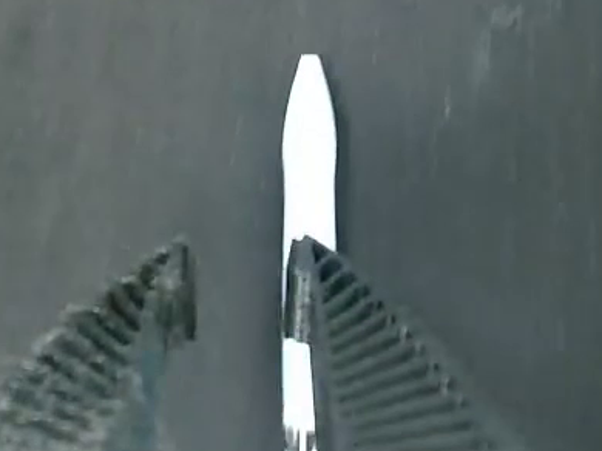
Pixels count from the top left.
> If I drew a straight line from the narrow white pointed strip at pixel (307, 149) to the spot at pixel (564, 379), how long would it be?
It's about 7.7 cm.
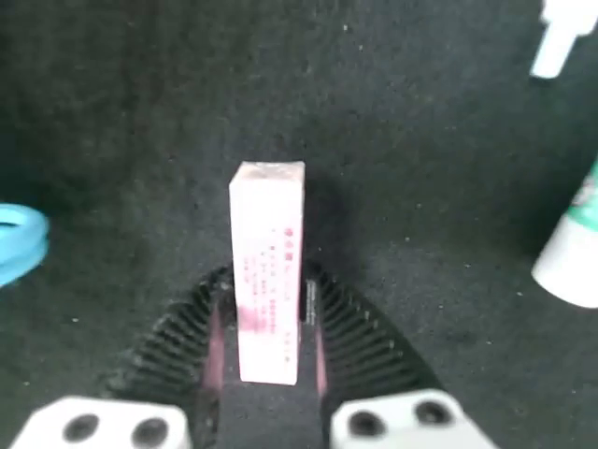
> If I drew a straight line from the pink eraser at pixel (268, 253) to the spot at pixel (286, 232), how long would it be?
It's about 0.8 cm.
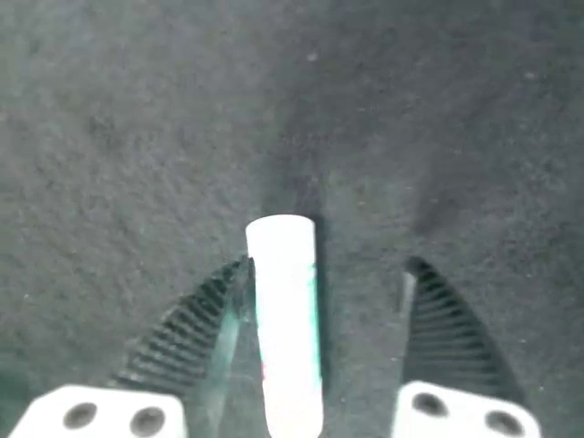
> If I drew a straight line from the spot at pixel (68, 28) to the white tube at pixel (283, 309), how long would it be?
It's about 10.7 cm.
